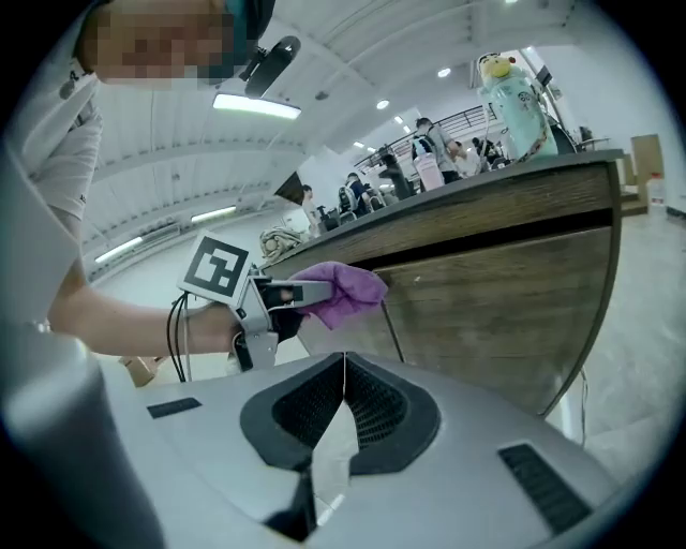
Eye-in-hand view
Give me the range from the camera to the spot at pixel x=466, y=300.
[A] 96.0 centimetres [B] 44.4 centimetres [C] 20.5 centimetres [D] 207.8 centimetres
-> C
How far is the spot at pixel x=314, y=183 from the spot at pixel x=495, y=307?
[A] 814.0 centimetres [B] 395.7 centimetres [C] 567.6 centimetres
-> B
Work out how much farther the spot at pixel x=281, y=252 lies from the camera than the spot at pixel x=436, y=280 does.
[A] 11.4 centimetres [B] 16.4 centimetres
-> B
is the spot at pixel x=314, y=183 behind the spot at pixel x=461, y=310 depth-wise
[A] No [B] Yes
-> B
